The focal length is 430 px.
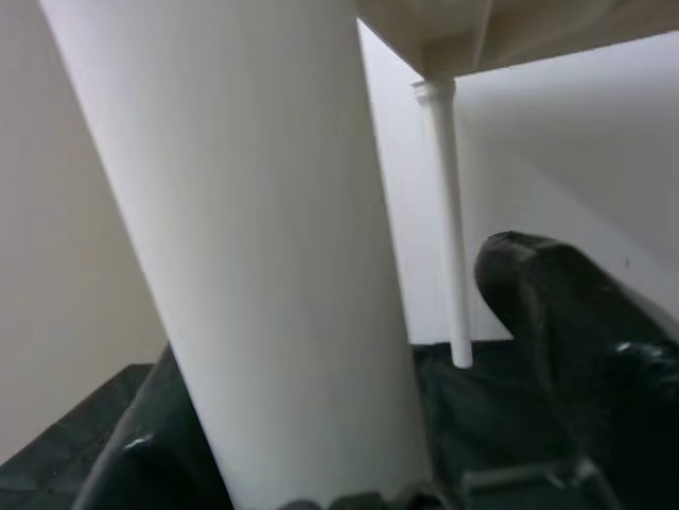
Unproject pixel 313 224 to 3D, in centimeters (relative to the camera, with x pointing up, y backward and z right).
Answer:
(0.4, -6.1, -0.4)

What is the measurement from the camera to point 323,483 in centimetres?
6.3

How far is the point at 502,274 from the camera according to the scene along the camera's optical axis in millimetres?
87

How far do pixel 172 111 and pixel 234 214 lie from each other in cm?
1.5

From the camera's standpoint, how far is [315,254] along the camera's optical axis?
0.062m

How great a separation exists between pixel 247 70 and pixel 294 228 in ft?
0.070

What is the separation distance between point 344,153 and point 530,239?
0.040 metres

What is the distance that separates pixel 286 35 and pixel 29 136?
894mm

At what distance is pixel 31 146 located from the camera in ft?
2.464

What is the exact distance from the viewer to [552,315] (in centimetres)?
7.0

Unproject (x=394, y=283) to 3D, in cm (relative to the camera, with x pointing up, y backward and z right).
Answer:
(-0.5, -6.8, 0.8)

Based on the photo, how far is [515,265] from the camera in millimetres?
81

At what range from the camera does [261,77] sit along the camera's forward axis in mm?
56

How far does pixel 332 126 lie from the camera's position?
0.196 feet

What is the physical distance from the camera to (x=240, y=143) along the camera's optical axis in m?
0.057

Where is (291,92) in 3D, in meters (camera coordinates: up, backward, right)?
(0.021, -0.057, -0.007)

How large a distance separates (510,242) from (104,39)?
0.075m
